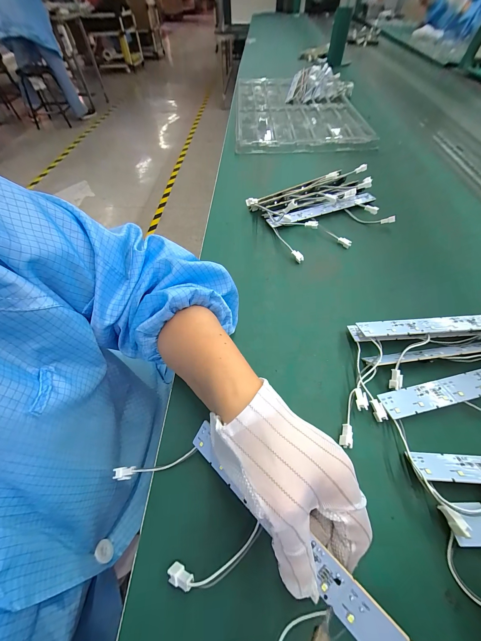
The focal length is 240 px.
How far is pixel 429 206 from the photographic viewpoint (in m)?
0.40

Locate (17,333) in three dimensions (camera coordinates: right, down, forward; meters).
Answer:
(-0.152, 0.009, 0.164)

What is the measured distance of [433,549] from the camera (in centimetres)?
17.6

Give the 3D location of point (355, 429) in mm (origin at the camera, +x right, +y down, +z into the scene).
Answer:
(105, 100, 220)

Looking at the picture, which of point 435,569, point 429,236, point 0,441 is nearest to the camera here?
point 0,441

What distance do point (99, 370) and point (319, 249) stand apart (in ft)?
1.06

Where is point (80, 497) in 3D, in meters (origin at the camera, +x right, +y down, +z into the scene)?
(-0.135, 0.150, 0.204)

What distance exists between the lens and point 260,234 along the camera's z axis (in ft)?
1.27

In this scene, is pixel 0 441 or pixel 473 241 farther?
pixel 473 241

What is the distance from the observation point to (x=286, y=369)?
261 millimetres

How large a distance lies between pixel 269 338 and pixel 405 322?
0.491 ft

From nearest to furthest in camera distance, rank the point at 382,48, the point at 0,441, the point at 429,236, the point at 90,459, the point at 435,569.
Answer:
the point at 0,441
the point at 435,569
the point at 90,459
the point at 429,236
the point at 382,48

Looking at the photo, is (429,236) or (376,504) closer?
(376,504)

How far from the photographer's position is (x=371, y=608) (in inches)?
5.21

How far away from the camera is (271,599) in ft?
0.53

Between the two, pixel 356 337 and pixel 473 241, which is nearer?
pixel 356 337

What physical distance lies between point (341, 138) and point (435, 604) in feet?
2.30

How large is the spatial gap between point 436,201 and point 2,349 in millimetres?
592

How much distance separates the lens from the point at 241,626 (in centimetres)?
15.6

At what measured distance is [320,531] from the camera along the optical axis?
0.16 meters

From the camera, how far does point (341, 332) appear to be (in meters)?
0.28

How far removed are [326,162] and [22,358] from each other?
64.8cm

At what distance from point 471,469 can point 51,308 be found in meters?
0.34
